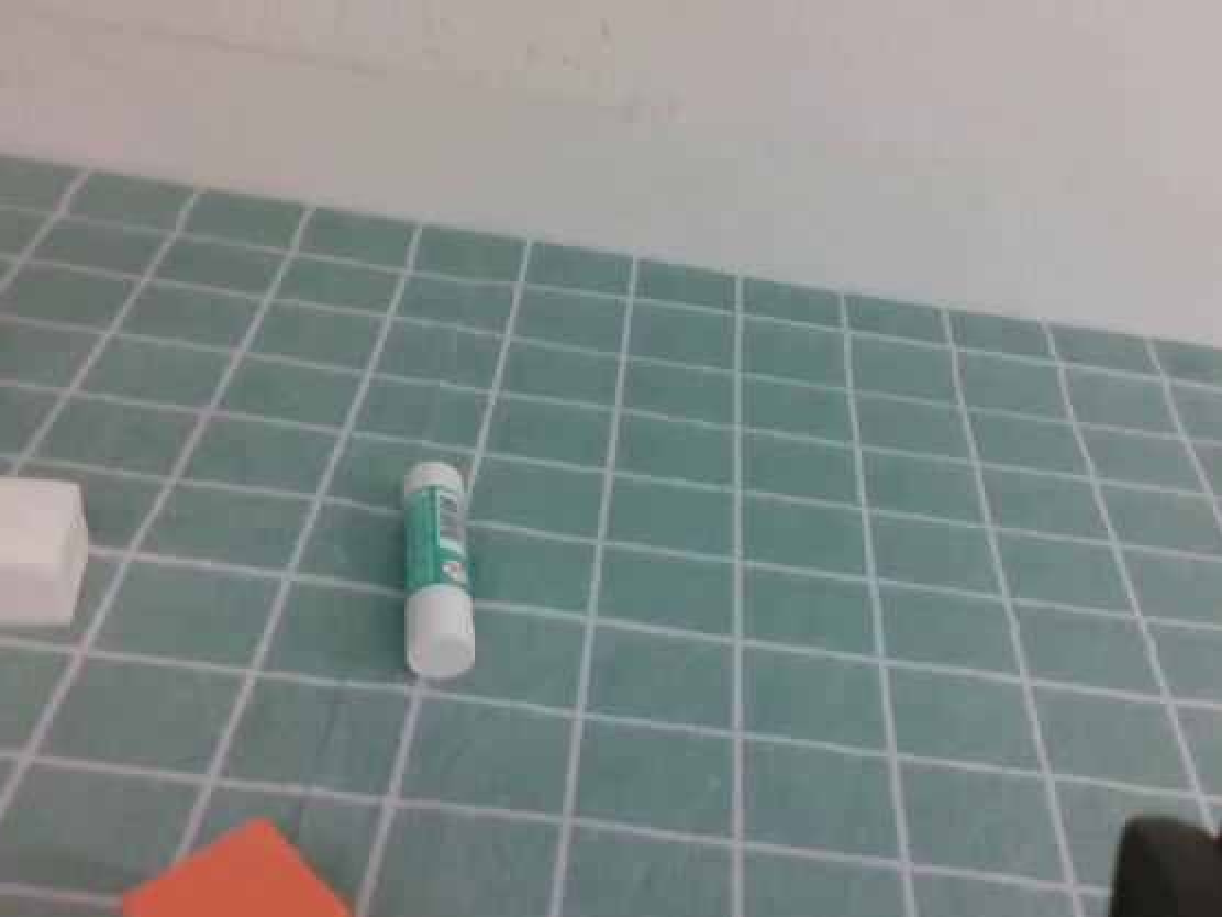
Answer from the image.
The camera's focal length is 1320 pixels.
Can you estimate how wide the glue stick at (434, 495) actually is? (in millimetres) Looks like 19 mm.
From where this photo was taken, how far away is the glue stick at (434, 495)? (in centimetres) About 44.8 cm.
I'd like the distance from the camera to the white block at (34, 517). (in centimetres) 39.5 cm, roughly.
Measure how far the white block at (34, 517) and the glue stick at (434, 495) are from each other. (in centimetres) About 12.1 cm.
